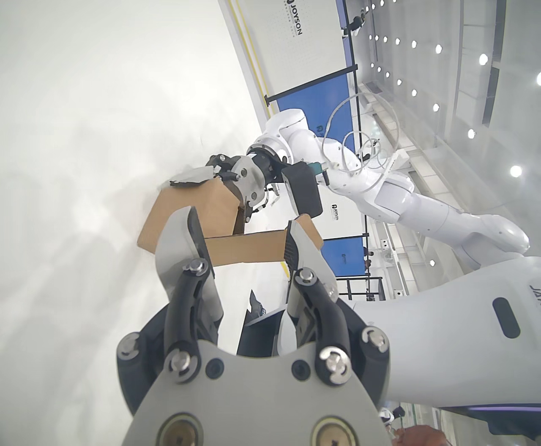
Say which is nearer to the lens: the spot at [423, 29] or the spot at [204, 69]. -> spot at [204, 69]
Order the spot at [60, 31] and the spot at [413, 395] by distance to the camera: which is closest? -> spot at [60, 31]
how far apart the spot at [60, 31] and the spot at [413, 395]
(in cm) -> 70.7
how far away is the spot at [133, 24] from the camera in this shot
(in cm) -> 22.2
i need the depth for the spot at [109, 388]
(in cm) -> 16.4
